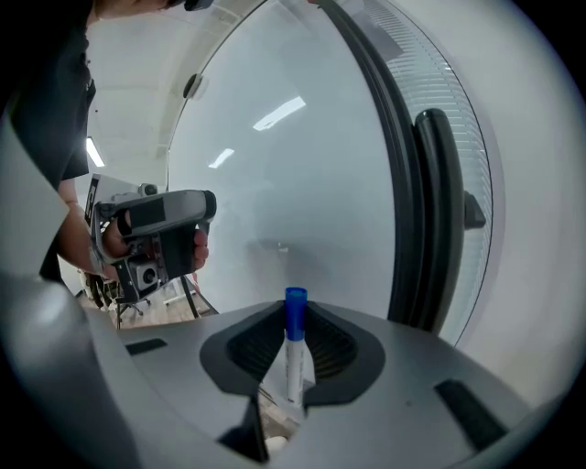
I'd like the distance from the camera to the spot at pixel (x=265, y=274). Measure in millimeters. Depth: 189 millimeters.
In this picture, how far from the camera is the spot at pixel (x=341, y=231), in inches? Roughly 4.5 inches.
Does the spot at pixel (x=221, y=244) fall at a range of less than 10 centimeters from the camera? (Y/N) N.
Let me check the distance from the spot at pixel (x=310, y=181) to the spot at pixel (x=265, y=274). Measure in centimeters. Looks like 13.7 centimeters.
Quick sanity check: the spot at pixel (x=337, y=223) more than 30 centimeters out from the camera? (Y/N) N.
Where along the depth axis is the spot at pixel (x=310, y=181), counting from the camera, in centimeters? The depth is 12.4 centimeters.
